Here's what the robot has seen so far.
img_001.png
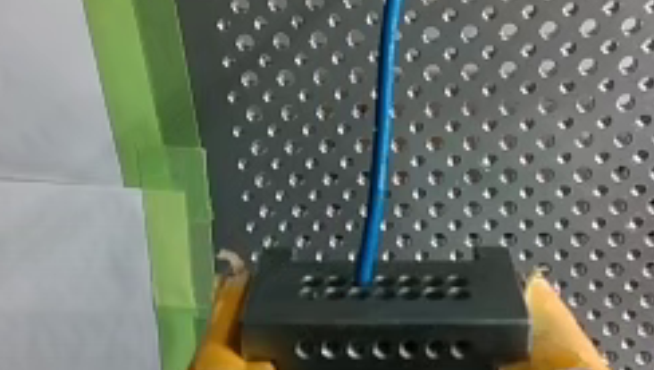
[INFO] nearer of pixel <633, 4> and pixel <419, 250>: pixel <633, 4>
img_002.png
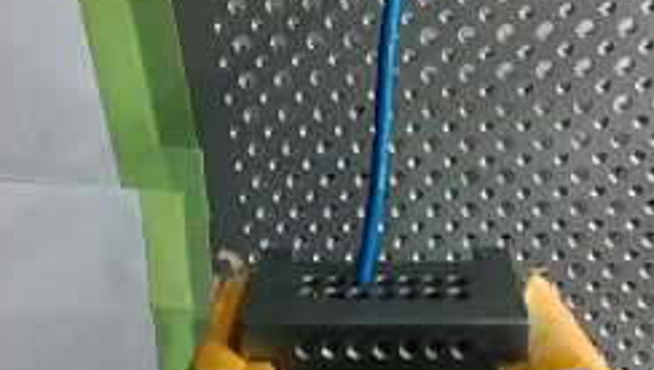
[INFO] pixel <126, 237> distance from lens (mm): 498
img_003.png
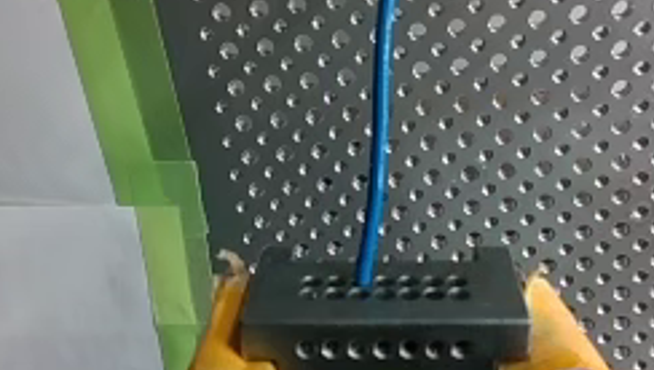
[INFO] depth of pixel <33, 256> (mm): 503
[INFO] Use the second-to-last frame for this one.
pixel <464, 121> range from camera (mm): 436
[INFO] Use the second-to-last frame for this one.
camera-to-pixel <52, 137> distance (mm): 479
